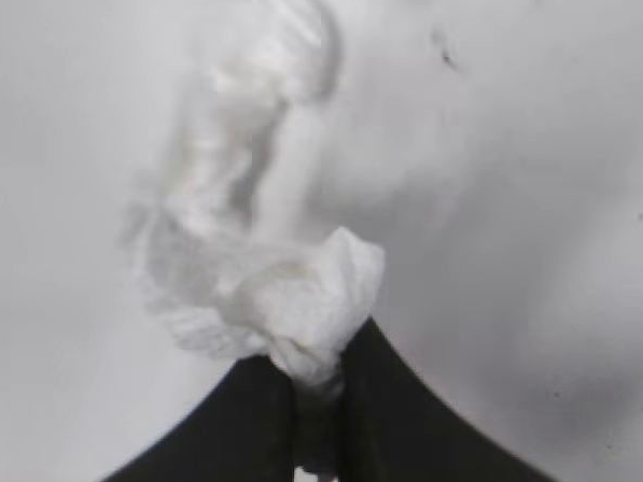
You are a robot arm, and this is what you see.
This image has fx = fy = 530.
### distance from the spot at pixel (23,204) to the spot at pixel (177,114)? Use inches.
Approximately 2.7 in.

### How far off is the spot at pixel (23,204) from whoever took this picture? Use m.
Somewhere near 0.190 m.

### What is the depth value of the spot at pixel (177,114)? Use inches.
6.6 in or so.

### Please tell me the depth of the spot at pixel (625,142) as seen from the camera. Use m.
Roughly 0.153 m from the viewpoint.

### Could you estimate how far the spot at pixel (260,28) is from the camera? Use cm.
15.5 cm from the camera.

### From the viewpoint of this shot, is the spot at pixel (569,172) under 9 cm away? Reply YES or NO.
NO

